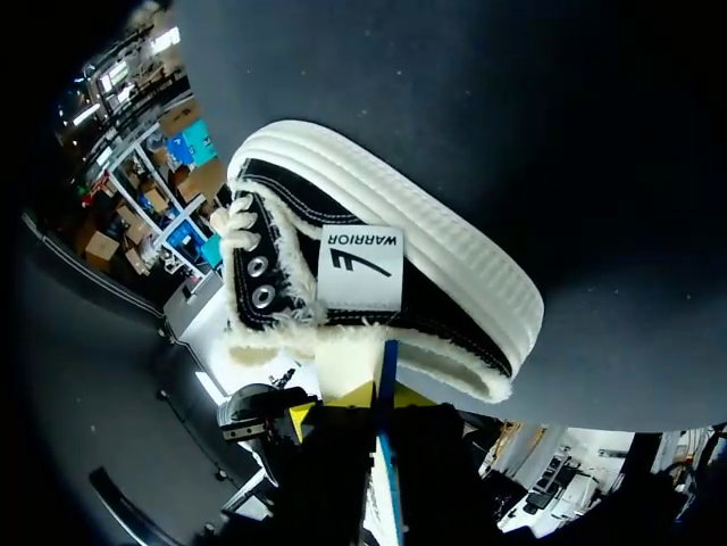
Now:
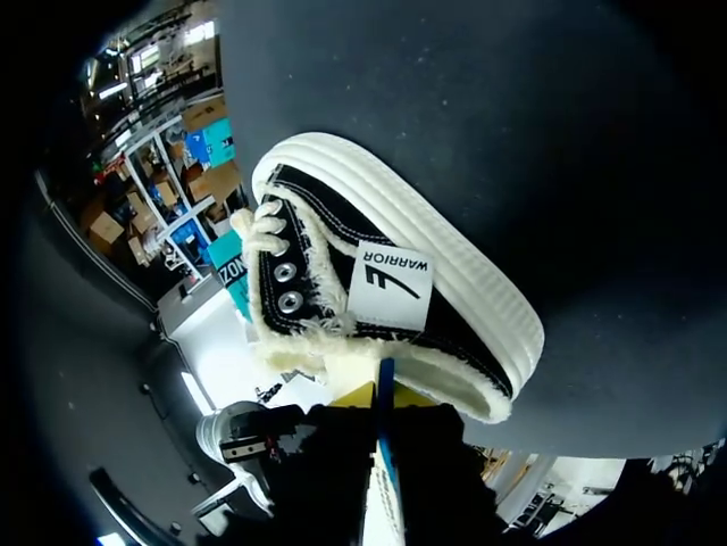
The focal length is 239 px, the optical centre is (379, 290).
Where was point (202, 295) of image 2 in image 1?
[206, 292]
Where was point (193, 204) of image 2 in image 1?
[185, 205]
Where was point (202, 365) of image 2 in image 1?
[215, 361]
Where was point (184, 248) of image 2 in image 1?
[182, 250]
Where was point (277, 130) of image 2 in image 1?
[247, 124]
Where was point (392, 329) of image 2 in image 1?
[365, 313]
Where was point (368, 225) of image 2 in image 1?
[334, 205]
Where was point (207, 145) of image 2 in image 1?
[189, 146]
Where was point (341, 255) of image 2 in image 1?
[310, 240]
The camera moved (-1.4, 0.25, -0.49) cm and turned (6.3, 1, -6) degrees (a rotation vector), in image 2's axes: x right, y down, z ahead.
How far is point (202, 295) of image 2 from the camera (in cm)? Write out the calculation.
Match in image 1: (206, 292)
Lens distortion: too large to triangulate
Estimated depth ≈ 315.6 cm
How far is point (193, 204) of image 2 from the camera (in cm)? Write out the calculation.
Match in image 1: (185, 205)
Lens distortion: too large to triangulate
Estimated depth ≈ 215.6 cm
